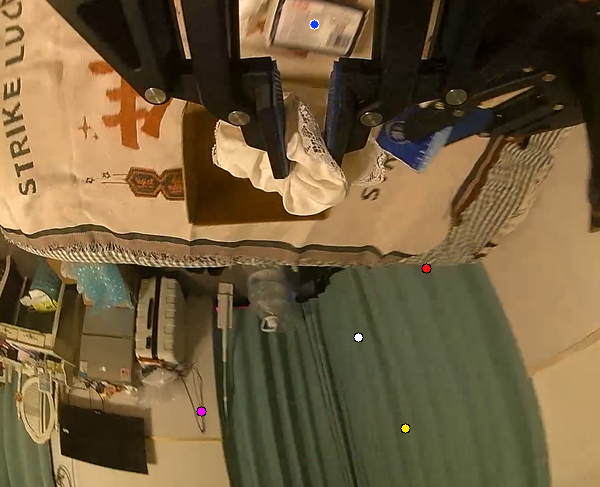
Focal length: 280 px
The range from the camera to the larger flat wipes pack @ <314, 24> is twenty-six centimetres.
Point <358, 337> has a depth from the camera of one hundred seventy-two centimetres.
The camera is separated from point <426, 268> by one hundred twenty-two centimetres.
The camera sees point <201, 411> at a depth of one hundred sixty-two centimetres.
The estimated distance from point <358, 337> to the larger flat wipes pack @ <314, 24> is one hundred seventy-four centimetres.
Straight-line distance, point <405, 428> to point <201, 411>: one hundred thirty-six centimetres.
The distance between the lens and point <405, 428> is one hundred seventeen centimetres.
